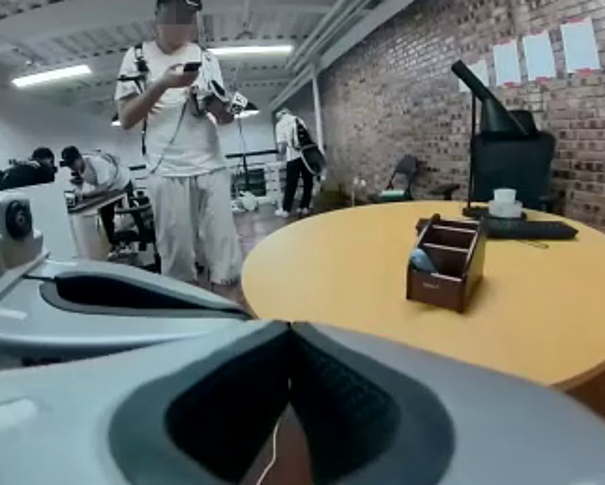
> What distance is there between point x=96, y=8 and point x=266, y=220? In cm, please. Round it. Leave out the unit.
348
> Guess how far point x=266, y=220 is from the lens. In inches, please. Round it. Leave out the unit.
163
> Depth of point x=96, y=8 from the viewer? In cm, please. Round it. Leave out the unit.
191
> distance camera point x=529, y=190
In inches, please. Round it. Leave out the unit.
54
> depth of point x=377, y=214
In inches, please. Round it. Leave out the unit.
42
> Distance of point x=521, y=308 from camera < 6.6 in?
No.
